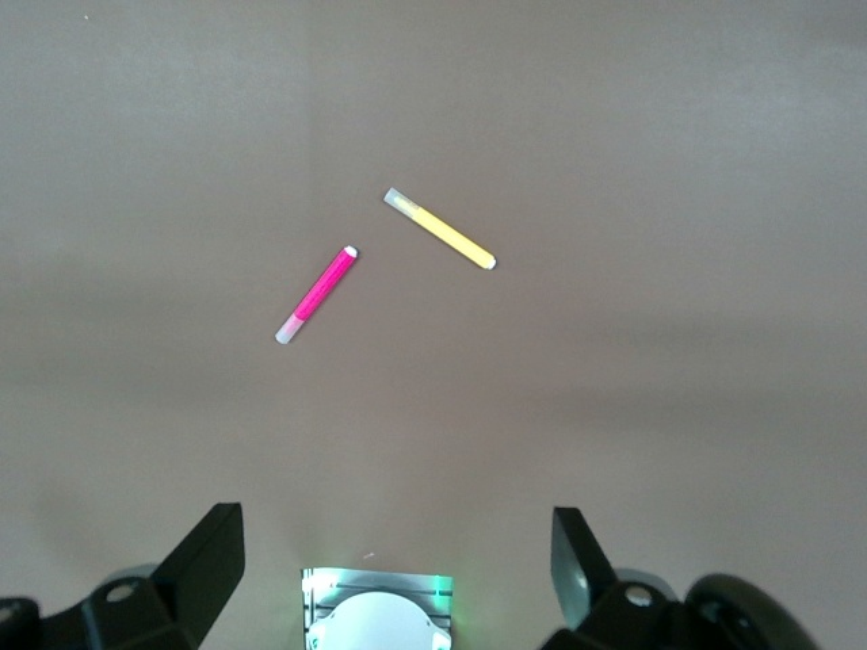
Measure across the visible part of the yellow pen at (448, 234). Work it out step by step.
Actual size ≈ 13.1 cm
Opposite edges: (387, 194), (493, 265)
Size in pixels = √((493 − 387)² + (265 − 194)²) = 128 px
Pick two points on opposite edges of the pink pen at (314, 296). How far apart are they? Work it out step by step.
Actual size ≈ 13.8 cm
Opposite edges: (278, 342), (354, 248)
Size in pixels = √((354 − 278)² + (342 − 248)²) = 121 px
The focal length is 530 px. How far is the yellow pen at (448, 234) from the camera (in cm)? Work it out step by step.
Distance from the camera = focal length × actual size ÷ size in pixels = 530 × 13.1 ÷ 128 = 54.2 cm
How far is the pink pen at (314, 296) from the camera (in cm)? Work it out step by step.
Distance from the camera = focal length × actual size ÷ size in pixels = 530 × 13.8 ÷ 121 = 60.4 cm
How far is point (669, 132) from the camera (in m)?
0.513
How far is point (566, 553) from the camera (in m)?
0.130
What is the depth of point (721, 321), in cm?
56.5
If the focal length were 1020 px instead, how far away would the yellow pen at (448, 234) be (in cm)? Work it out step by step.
Distance from the camera = focal length × actual size ÷ size in pixels = 1020 × 13.1 ÷ 128 = 104.4 cm
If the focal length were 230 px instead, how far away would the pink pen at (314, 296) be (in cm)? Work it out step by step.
Distance from the camera = focal length × actual size ÷ size in pixels = 230 × 13.8 ÷ 121 = 26.2 cm
